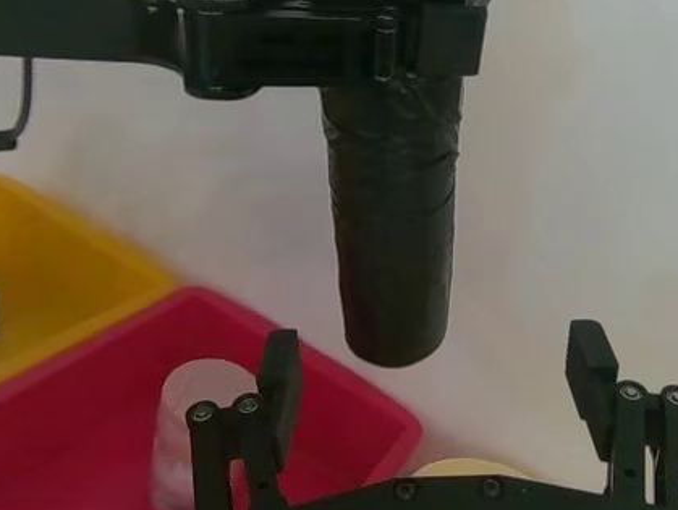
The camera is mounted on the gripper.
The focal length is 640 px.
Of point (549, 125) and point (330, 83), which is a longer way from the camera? point (549, 125)
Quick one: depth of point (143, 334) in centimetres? 39.3 centimetres
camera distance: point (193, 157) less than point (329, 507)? no
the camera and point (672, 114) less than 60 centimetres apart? yes
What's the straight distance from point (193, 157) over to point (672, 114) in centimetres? 28.6 centimetres
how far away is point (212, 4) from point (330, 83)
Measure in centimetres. 3.3 centimetres
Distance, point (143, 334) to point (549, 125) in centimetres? 26.0 centimetres
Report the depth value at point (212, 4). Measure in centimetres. 14.6 centimetres
